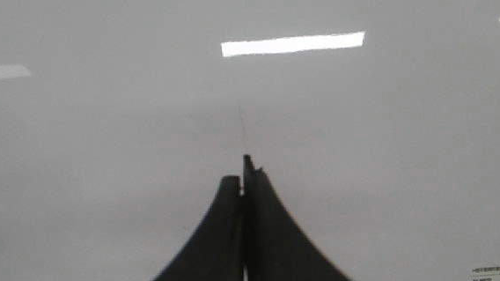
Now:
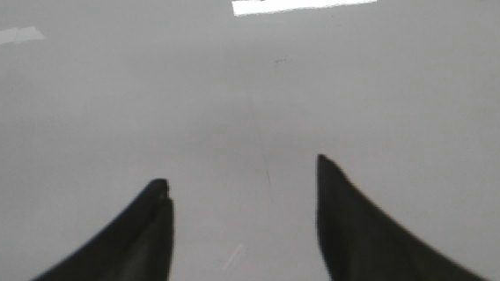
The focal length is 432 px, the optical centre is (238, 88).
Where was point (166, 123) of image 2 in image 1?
[128, 61]
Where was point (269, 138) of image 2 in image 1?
[245, 78]
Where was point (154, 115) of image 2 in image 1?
[114, 52]
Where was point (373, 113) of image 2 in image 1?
[362, 49]
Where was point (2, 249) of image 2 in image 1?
out of view
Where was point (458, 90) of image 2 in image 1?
[455, 23]
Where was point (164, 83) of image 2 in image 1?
[127, 15]
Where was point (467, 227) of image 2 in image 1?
[472, 181]
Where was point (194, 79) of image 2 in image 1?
[162, 11]
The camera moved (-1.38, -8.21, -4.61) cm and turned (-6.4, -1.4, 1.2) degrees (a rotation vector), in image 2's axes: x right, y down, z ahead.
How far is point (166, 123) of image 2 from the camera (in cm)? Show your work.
Match in image 1: (128, 61)
Lens distortion: small
Corrected for the turn = (128, 61) rotated by (6.4, 1.4, -1.2) degrees = (137, 15)
Disparity in y = 15 - 123 = -108 px
Pixels from centre = 15 - 88 = -73 px
Depth = (focal length · move down - pixels from centre · move ahead) / disparity = (432 · (-8.21) - (-73) · (-4.61)) / (-108) = (-3546.72 - 336.53) / (-108) = -3883.25 / (-108) = 36.0 cm
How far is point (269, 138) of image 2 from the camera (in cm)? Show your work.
Match in image 1: (245, 78)
Lens distortion: small
Corrected for the turn = (245, 78) rotated by (6.4, 1.4, -1.2) degrees = (255, 29)
Disparity in y = 29 - 138 = -109 px
Pixels from centre = 29 - 88 = -59 px
Depth = (focal length · move down - pixels from centre · move ahead) / disparity = (432 · (-8.21) - (-59) · (-4.61)) / (-109) = (-3546.72 - 271.99) / (-109) = -3818.71 / (-109) = 35.0 cm
